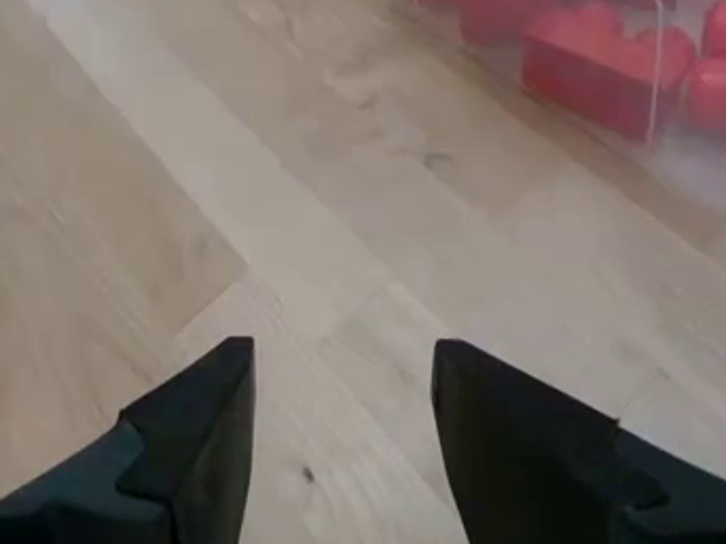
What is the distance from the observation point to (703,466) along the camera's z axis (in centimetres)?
25.7

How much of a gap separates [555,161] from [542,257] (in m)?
0.048

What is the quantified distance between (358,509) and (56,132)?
0.918ft

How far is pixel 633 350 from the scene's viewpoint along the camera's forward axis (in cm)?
27.8

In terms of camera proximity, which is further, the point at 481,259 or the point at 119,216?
the point at 119,216

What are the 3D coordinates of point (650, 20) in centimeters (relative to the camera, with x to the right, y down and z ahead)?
(9.4, -8.4, 23.4)

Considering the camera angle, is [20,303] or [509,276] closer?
[509,276]

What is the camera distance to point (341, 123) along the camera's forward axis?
0.350 metres

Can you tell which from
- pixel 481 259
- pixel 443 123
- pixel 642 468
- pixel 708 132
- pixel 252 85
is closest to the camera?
pixel 642 468

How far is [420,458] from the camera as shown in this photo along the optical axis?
0.902ft

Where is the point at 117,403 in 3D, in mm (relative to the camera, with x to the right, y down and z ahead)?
(-114, 61, 309)

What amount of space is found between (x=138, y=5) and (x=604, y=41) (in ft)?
0.972

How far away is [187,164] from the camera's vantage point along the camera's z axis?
36.0cm

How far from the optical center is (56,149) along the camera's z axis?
1.260 feet

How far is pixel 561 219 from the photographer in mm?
306

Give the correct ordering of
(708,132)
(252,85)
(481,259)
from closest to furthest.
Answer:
(708,132), (481,259), (252,85)

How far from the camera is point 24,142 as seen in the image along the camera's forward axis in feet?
1.286

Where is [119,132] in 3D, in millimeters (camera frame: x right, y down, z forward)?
(-141, -81, 379)

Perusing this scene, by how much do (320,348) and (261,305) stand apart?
37 millimetres

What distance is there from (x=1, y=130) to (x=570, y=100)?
1.083ft

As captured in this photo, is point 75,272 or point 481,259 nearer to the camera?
point 481,259

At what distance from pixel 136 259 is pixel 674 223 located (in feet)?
0.814

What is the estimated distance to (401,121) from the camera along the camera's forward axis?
343 millimetres
